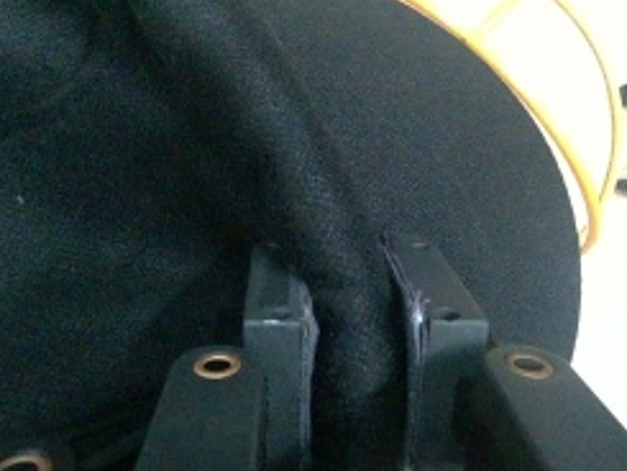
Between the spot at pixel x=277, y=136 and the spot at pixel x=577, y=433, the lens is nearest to the spot at pixel x=577, y=433.
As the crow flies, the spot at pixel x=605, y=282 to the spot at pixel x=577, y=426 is 387 mm.
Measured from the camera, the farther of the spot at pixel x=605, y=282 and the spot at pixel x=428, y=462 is the spot at pixel x=605, y=282.
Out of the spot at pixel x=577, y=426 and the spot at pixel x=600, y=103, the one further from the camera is the spot at pixel x=600, y=103.
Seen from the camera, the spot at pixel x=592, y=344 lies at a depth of 399 mm.
